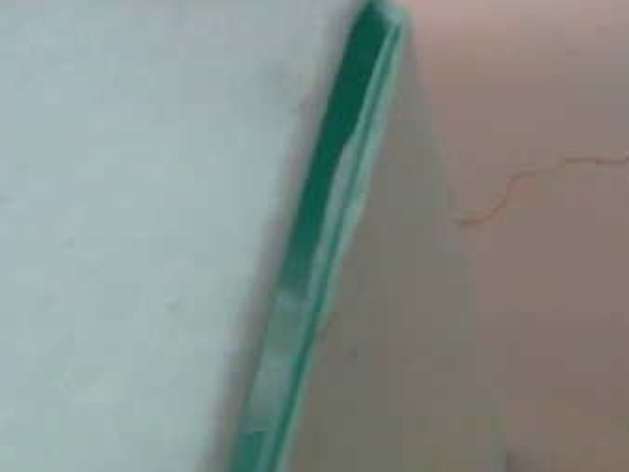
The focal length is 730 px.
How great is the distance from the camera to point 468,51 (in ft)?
0.564

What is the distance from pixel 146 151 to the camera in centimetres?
5.0

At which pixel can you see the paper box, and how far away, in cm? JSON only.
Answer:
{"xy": [49, 261], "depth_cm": 4.8}

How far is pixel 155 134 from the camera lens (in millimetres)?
51

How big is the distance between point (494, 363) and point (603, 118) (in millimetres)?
59

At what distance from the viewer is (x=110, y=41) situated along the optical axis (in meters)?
0.056

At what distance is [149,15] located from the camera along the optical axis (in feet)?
0.185

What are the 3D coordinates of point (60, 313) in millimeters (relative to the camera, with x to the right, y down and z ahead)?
(-15, 5, 47)

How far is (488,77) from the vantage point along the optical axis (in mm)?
167

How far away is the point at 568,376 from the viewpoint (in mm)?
131

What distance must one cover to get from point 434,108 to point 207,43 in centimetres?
12.0

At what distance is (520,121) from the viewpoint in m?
0.159

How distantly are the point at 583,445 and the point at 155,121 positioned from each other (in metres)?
0.104

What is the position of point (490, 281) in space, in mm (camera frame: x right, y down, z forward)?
(35, 9, 144)

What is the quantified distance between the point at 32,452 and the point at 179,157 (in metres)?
0.020
